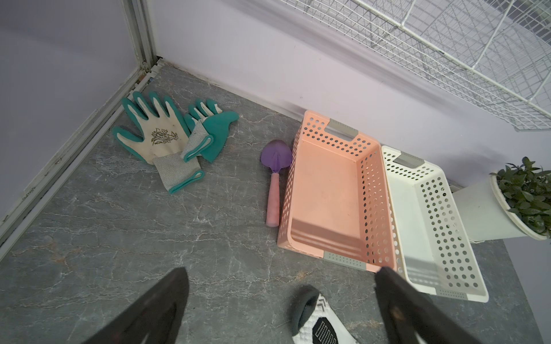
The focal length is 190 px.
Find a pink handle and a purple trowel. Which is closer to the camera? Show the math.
Pink handle: pixel (272, 213), depth ~ 37.7 cm
Purple trowel: pixel (276, 156), depth ~ 43.6 cm
Depths: 37.7 < 43.6
Closer: pink handle
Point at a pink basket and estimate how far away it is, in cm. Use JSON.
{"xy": [335, 215], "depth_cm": 44.3}
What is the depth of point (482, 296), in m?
0.374
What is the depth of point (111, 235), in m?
0.299
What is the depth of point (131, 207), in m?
0.324
